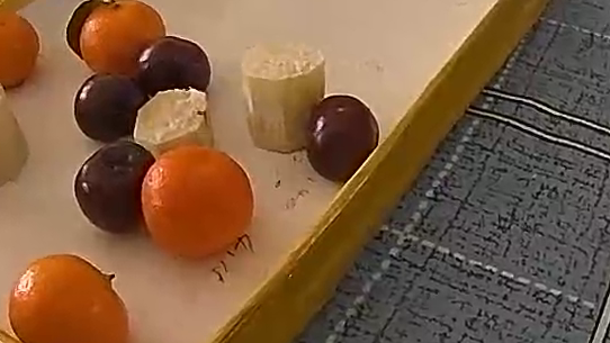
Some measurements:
Should the dark purple fruit located at (105, 187) be moved right or left so that it lands in the horizontal middle of the photo?
Right
Is the orange located at (193, 191) too wide relative to a 20 millimeters gripper opening? Yes or no?
Yes
With respect to the dark purple fruit located at (105, 187), what is the relative position of the orange located at (193, 191) along the camera's left/right, up/down and forward/back axes?
Right by 31 millimeters, then down by 1 millimeter, then back by 8 millimeters
